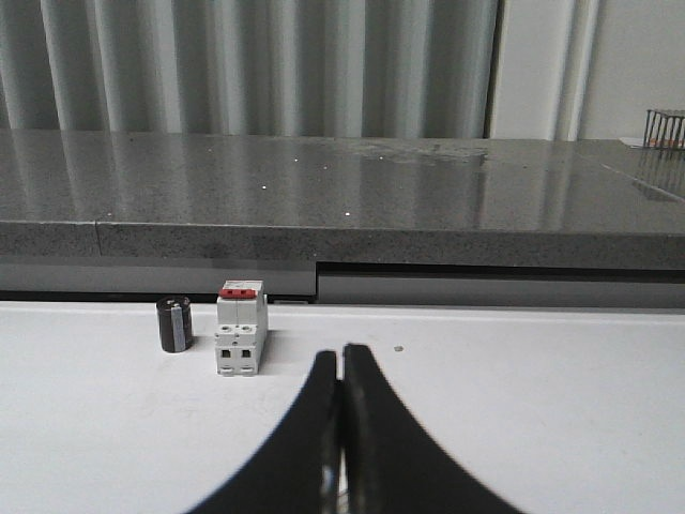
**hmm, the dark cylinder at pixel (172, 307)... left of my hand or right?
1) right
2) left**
2

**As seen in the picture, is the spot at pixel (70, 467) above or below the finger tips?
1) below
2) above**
1

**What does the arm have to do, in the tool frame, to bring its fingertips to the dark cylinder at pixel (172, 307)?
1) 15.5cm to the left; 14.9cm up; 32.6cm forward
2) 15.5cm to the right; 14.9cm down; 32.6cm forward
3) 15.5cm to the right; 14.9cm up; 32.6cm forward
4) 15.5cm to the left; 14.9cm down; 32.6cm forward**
4

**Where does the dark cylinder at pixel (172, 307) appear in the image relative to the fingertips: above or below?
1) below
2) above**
2

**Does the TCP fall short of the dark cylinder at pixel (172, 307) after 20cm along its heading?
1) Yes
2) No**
1

